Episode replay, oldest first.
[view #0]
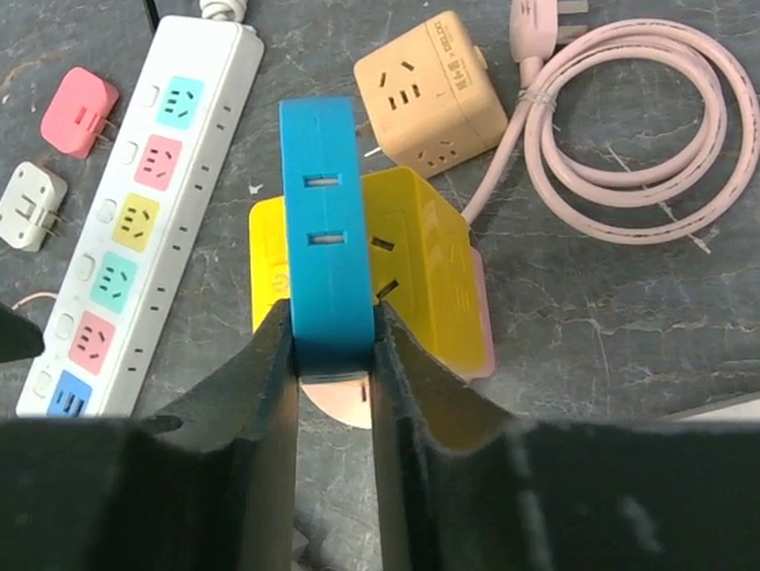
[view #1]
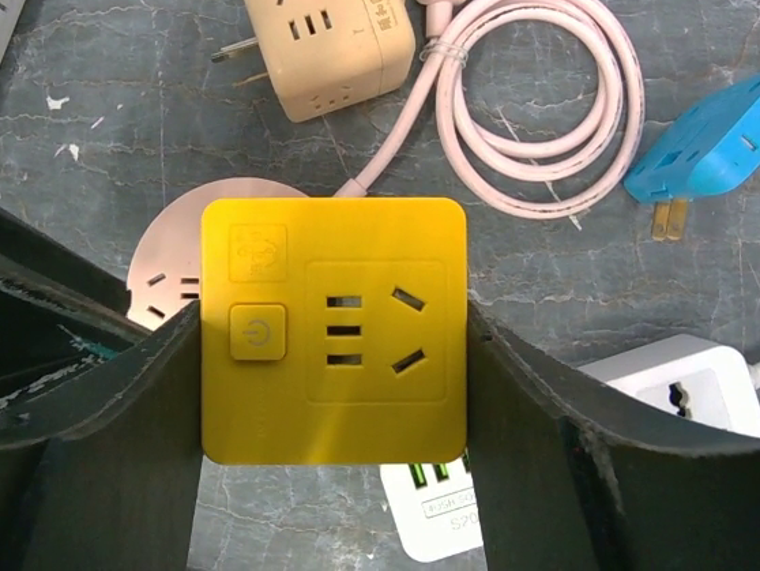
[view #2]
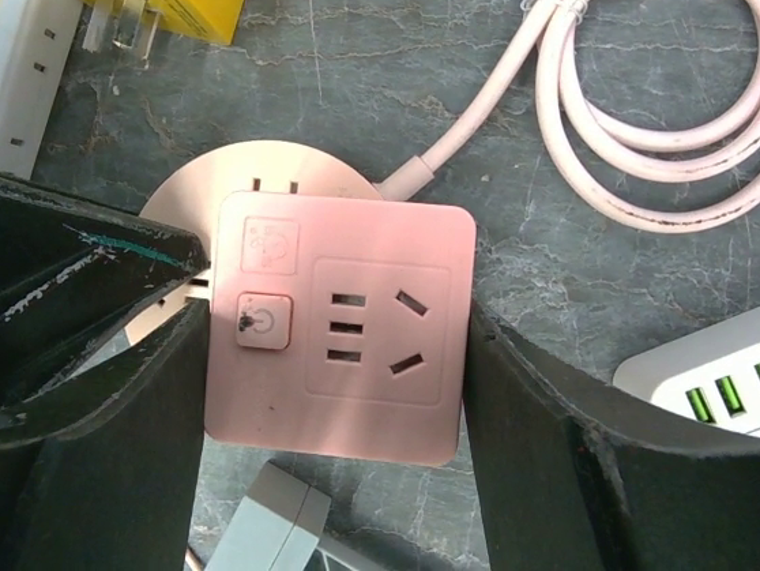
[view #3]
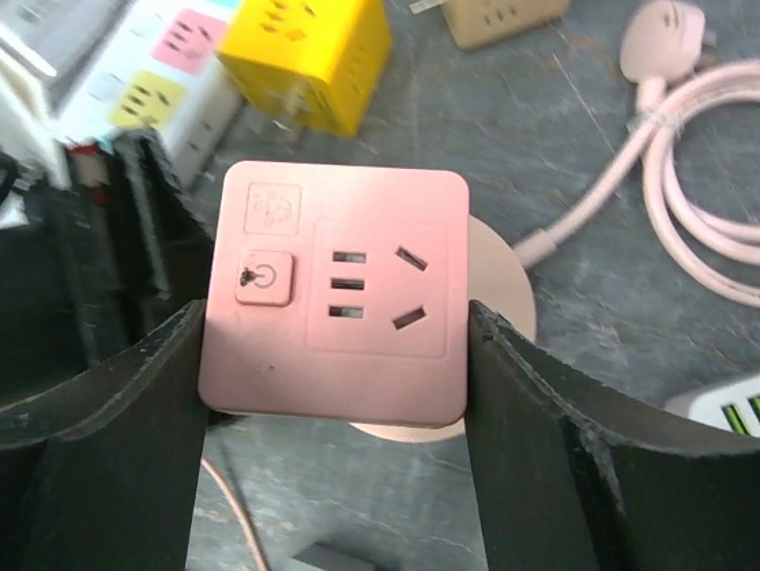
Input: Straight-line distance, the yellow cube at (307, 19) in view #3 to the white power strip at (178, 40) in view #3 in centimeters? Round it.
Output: approximately 9 cm
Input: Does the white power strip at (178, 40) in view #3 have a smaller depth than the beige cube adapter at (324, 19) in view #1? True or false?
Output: false
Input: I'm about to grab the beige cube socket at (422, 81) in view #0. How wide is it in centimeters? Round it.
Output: approximately 6 cm
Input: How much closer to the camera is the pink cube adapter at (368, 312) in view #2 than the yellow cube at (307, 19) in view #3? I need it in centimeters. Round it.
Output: 13 cm
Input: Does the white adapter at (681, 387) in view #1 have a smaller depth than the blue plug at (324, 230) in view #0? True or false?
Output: false
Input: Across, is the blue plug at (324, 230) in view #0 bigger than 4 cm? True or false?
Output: false
